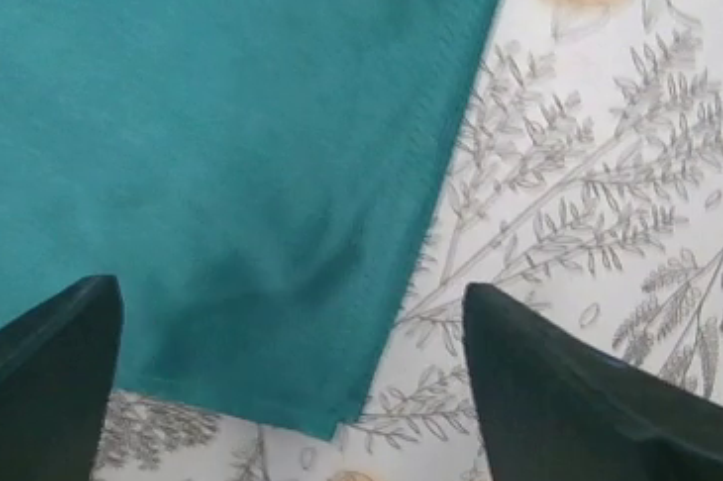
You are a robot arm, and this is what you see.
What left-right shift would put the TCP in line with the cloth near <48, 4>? 2.4 inches left.
